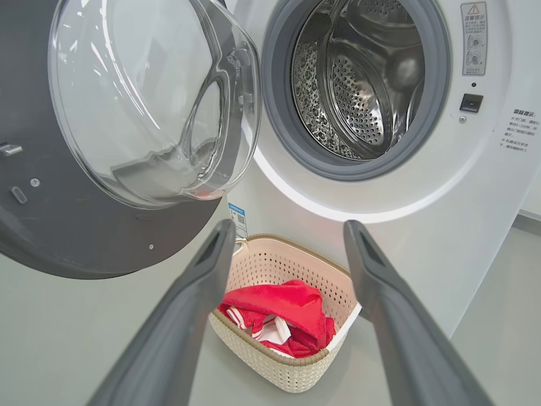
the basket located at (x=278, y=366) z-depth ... 38.6 centimeters
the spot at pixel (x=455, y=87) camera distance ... 32.1 centimeters
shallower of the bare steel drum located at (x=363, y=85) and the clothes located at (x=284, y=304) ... the clothes
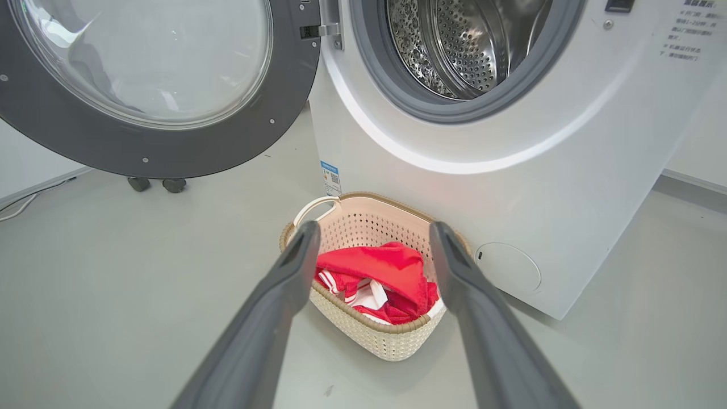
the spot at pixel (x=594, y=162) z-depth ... 29.0 centimeters
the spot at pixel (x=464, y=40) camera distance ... 64.0 centimeters
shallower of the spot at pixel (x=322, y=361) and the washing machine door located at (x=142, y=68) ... the washing machine door located at (x=142, y=68)
